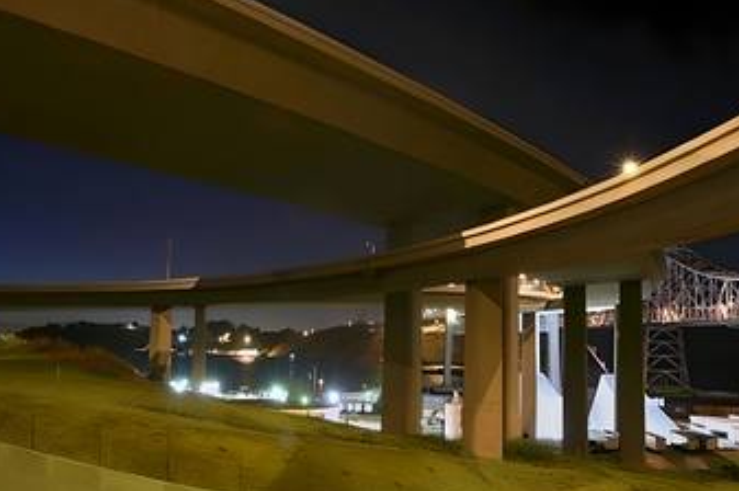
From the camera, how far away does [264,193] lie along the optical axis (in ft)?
116

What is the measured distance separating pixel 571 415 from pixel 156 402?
25.8 metres

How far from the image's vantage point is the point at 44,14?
16421mm

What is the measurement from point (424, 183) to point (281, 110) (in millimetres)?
11660

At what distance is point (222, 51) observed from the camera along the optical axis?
66.6 feet

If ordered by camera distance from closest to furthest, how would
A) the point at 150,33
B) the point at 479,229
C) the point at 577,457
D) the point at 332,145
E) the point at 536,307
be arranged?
the point at 150,33, the point at 332,145, the point at 479,229, the point at 577,457, the point at 536,307

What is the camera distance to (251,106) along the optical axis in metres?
22.2

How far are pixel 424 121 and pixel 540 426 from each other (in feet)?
140

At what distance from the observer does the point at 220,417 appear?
3796 centimetres

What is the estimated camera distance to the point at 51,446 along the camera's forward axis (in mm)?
26431

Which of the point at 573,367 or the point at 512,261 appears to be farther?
the point at 573,367

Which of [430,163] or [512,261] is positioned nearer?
[430,163]

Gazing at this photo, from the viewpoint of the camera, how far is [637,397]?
4768 centimetres

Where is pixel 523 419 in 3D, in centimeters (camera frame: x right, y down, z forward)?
(1142, 1299, 6252)

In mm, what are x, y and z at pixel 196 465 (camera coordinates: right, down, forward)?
(-5356, 6779, 25700)

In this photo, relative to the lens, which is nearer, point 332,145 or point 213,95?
point 213,95

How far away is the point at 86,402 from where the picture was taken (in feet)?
115

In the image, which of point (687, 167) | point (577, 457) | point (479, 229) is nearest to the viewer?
point (687, 167)

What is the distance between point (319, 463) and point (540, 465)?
1426 centimetres

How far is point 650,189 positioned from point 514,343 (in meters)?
20.1

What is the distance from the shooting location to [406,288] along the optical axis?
1750 inches

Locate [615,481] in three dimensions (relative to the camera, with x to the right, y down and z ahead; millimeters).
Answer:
(9767, 9380, 33415)

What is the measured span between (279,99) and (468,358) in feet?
65.4
